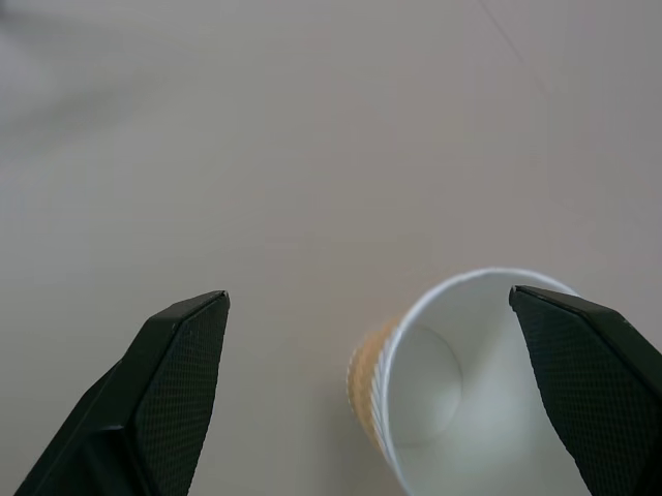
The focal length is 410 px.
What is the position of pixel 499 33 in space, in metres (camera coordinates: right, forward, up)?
(0.105, 0.246, 0.131)

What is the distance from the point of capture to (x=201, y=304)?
8.7cm

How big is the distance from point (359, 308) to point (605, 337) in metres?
0.12

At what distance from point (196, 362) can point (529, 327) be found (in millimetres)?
74

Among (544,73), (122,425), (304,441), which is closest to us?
(122,425)

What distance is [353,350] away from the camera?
0.18 meters

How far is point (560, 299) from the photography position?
8.7 centimetres

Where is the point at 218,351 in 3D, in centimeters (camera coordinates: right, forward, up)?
(-2.4, 9.2, -2.3)

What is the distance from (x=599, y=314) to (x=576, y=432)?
0.074ft

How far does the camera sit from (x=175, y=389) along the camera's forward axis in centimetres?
6.8

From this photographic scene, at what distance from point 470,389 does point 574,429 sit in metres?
0.11

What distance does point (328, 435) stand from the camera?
0.17 meters

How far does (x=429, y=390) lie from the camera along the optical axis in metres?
0.18

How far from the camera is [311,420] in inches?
6.63

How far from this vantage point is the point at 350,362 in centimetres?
18.1

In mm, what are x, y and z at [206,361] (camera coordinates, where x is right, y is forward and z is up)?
(-24, 84, -23)

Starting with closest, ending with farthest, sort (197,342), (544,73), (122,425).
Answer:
(122,425)
(197,342)
(544,73)

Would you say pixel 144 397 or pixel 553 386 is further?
pixel 553 386

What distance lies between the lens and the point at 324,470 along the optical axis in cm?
16.4

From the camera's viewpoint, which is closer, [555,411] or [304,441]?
[555,411]
